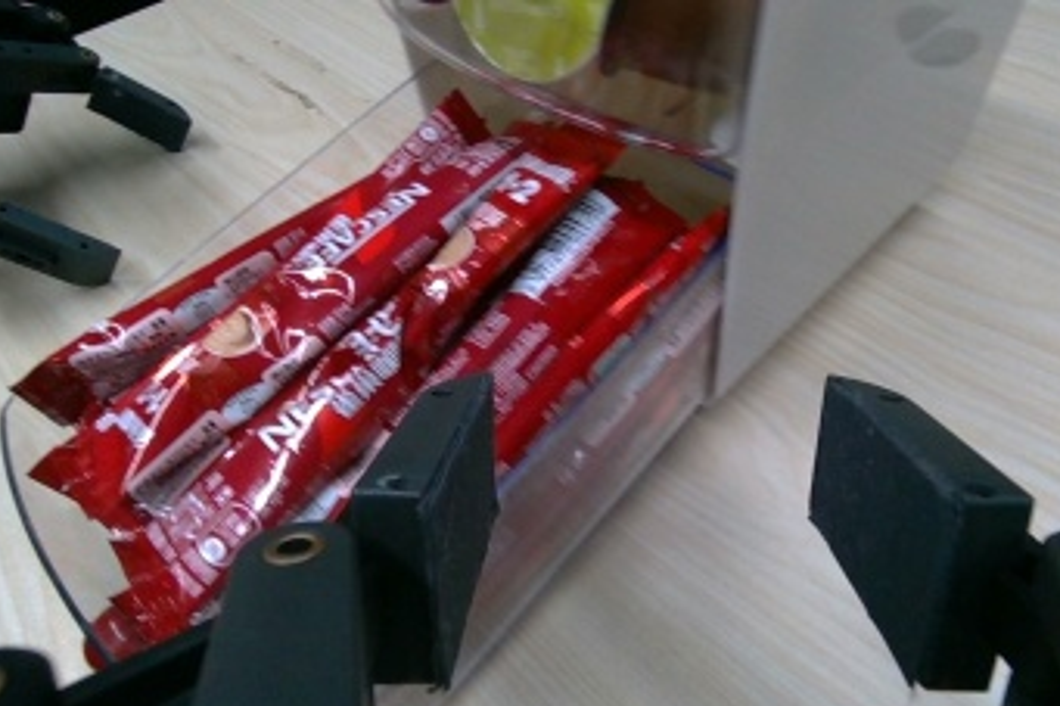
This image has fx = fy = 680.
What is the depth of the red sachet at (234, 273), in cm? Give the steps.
Actual span ≈ 14.0 cm
Endpoints: (35, 406), (475, 113)
Span in pixels = sqrt((475 - 35)^2 + (406 - 113)^2) = 529 px
Depth = focal length * actual span / span in pixels = 680 * 14.0 / 529 = 18.0 cm
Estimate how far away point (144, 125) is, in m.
0.332
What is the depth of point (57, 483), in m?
0.159
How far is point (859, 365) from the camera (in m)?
0.234
